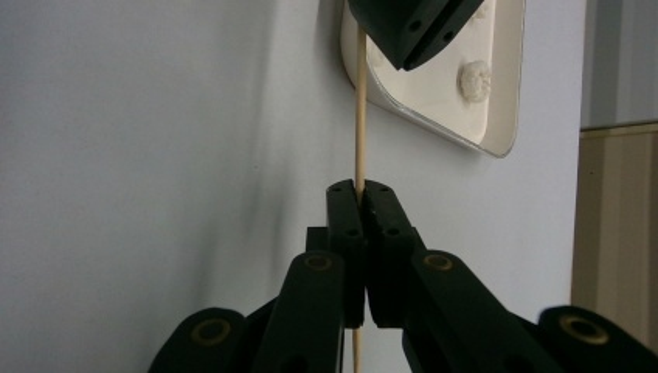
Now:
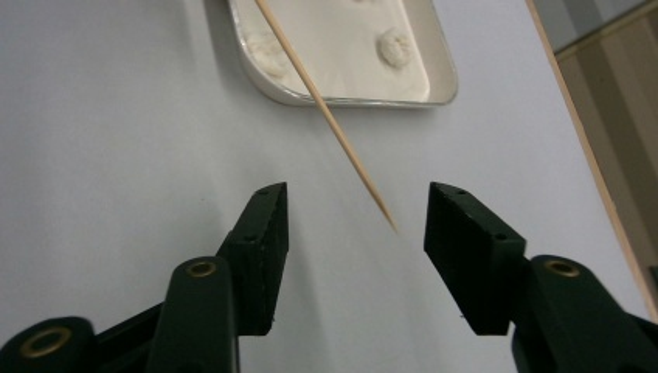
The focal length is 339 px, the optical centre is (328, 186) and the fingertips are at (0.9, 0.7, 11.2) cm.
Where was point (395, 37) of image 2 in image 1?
[481, 71]
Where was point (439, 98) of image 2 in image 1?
[493, 148]
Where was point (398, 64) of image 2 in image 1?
[470, 98]
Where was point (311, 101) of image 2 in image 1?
[395, 108]
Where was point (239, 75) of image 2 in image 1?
[332, 46]
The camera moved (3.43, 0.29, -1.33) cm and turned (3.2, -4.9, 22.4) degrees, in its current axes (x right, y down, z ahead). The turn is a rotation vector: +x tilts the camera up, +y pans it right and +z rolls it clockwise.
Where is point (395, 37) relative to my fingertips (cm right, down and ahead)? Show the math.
In image 1: (481, 71)
Lens distortion: small
Corrected for the turn = (481, 71) rotated by (-3.2, 4.9, -22.4) degrees = (459, 32)
Disparity in x = 459 - 395 = 64 px
Pixels from centre = 459 - 328 = 131 px
Depth = (focal length × move right - pixels from centre × move ahead) / disparity = (339 × 3.43 - 131 × (-1.33)) / 64 = (1162.77 - (-174.23)) / 64 = 1337 / 64 = 20.9 cm
Right of the camera = (x - centre x) × depth / focal length = (395 - 328) × 20.9 / 339 = 4.1 cm
Down from the camera = (y - centre y) × depth / focal length = (37 - 186) × 20.9 / 339 = -9.2 cm
From the fingertips = (right, down, depth) - fingertips = (4.1, -9.2, 20.9) - (0.9, 0.7, 11.2) = (3.2, -9.9, 9.7) cm
Between the fingers? no
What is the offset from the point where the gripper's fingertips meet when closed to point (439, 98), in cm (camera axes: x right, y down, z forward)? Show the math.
In image 1: (493, 148)
Lens distortion: small
Corrected for the turn = (493, 148) rotated by (-3.2, 4.9, -22.4) degrees = (503, 98)
Disparity in x = 503 - 439 = 64 px
Pixels from centre = 503 - 328 = 175 px
Depth = (focal length × move right - pixels from centre × move ahead) / disparity = (339 × 3.43 - 175 × (-1.33)) / 64 = (1162.77 - (-232.75)) / 64 = 1395.52 / 64 = 21.8 cm
Right of the camera = (x - centre x) × depth / focal length = (439 - 328) × 21.8 / 339 = 7.1 cm
Down from the camera = (y - centre y) × depth / focal length = (98 - 186) × 21.8 / 339 = -5.7 cm
From the fingertips = (right, down, depth) - fingertips = (7.1, -5.7, 21.8) - (0.9, 0.7, 11.2) = (6.2, -6.4, 10.6) cm
Between the fingers? no
